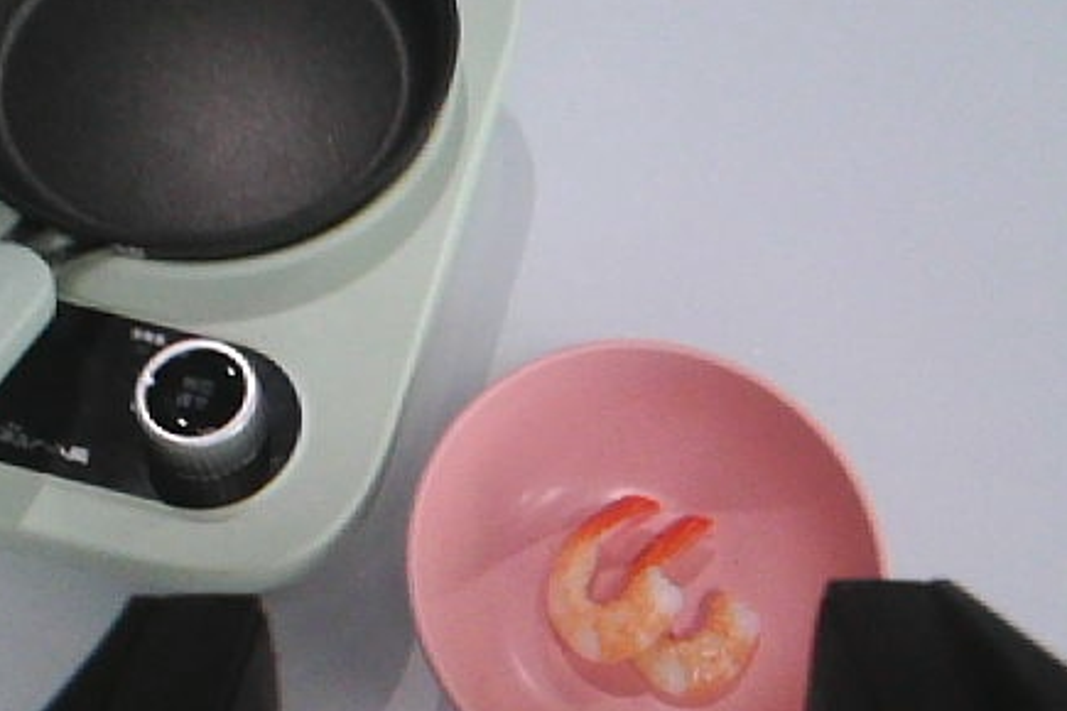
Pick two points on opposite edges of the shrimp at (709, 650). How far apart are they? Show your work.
Actual size ≈ 3.8 cm
Edge pixels: (659, 691), (756, 613)
Size in the image = √((756 − 659)² + (691 − 613)²) = 124 px
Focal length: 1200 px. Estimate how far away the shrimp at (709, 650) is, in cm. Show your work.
Depth = focal length × actual size / size in the image = 1200 × 3.8 / 124 = 36.8 cm
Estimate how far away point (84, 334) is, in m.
0.347
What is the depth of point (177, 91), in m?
0.396
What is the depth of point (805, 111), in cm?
49.2
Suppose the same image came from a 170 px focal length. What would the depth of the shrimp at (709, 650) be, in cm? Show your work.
Depth = focal length × actual size / size in the image = 170 × 3.8 / 124 = 5.2 cm
